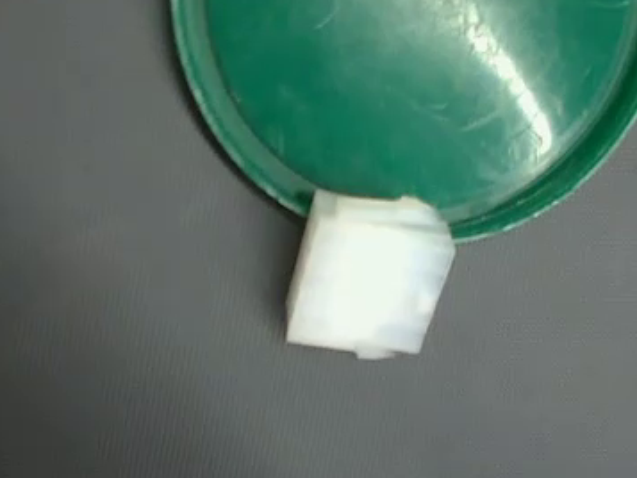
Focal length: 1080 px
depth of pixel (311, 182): 19.4 centimeters
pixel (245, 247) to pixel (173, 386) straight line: 2.9 centimeters
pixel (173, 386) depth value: 19.8 centimeters
